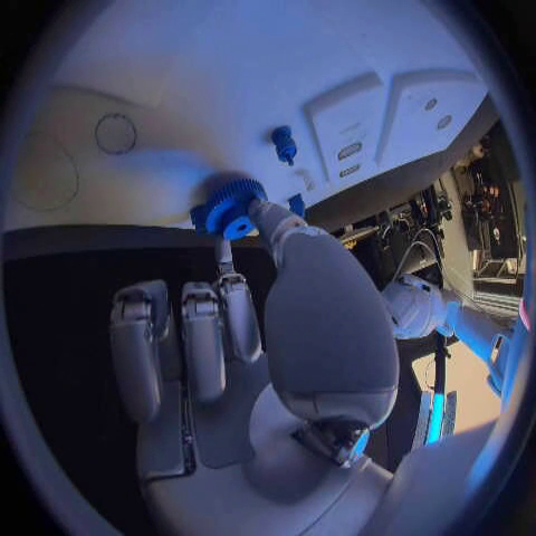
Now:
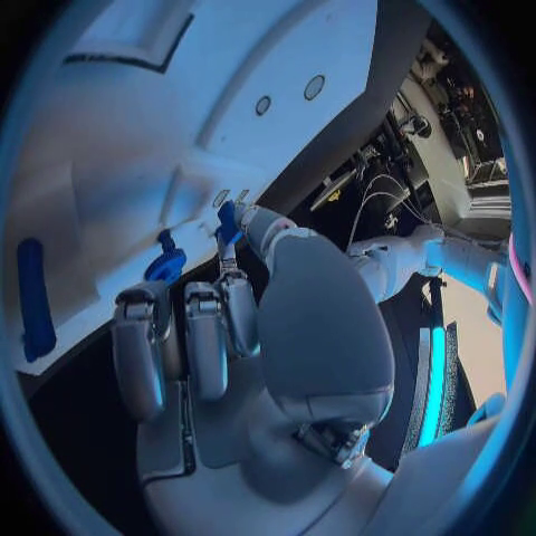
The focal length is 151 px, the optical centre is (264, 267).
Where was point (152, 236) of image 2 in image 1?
[277, 117]
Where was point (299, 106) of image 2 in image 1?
[428, 127]
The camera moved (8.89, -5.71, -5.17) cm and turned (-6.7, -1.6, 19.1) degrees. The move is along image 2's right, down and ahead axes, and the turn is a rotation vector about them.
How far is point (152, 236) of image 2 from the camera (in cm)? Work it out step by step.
Same point in image 1: (277, 117)
Lens distortion: too large to triangulate
Depth ≈ 11.8 cm
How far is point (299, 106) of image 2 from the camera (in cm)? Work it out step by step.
Same point in image 1: (428, 127)
Lens distortion: too large to triangulate
Depth ≈ 9.9 cm
